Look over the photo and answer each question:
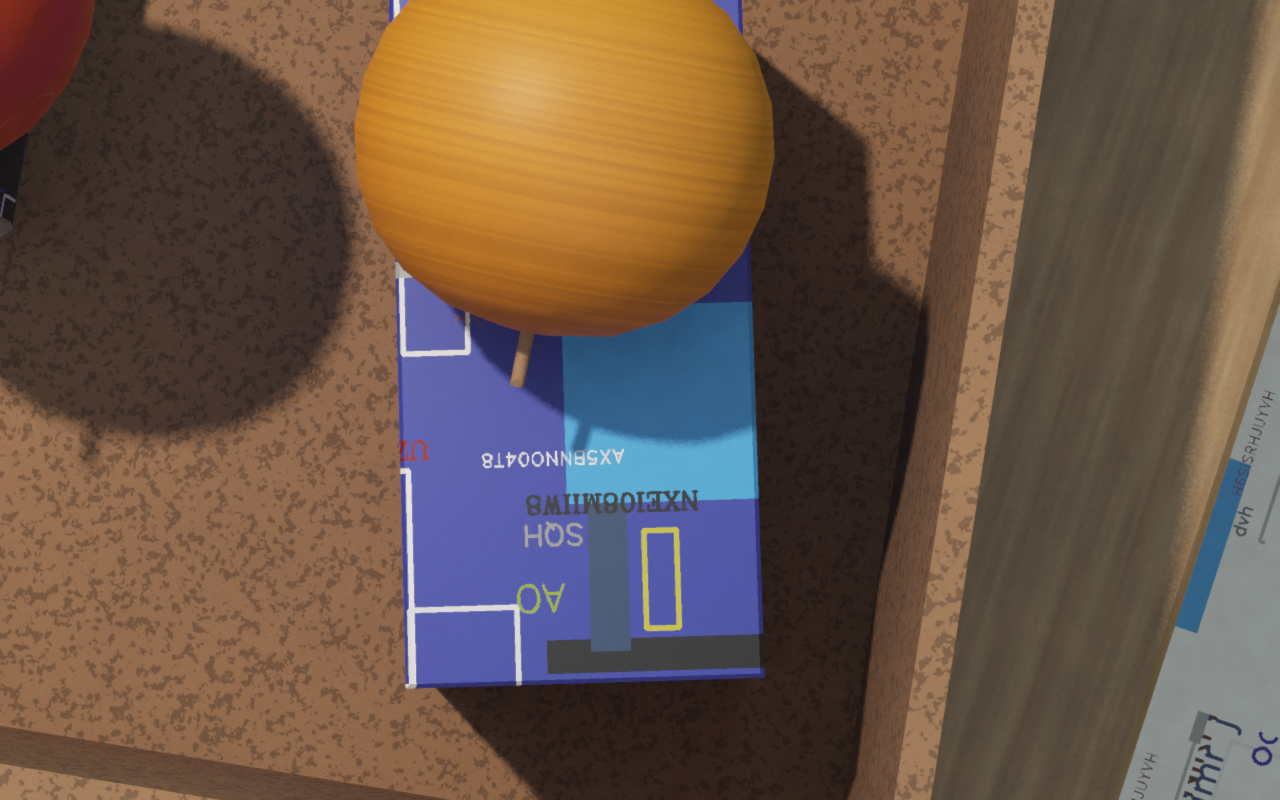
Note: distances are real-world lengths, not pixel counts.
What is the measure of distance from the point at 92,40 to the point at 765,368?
0.515 feet

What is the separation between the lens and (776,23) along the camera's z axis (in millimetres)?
673

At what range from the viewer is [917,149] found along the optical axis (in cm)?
67.1

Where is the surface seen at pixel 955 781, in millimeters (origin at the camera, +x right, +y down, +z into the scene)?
(65, 79, 663)

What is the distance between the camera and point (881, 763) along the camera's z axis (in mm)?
581

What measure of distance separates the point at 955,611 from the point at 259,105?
207mm

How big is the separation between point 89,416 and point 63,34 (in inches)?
5.12

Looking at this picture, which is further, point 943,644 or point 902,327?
point 902,327

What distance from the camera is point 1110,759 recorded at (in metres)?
0.664

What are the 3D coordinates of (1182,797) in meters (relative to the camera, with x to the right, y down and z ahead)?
(0.234, 0.171, 1.380)

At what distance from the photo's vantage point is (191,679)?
2.171 feet

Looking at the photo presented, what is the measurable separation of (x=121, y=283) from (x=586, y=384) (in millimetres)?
129

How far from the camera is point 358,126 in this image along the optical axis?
0.545 m

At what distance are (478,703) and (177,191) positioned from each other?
124mm

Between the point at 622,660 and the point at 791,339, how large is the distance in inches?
4.29

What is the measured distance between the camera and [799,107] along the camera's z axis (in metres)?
0.671

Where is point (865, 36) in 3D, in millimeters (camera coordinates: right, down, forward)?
(47, -76, 673)

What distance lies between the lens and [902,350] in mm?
667

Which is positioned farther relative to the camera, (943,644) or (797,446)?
(797,446)

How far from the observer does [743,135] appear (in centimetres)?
53.5
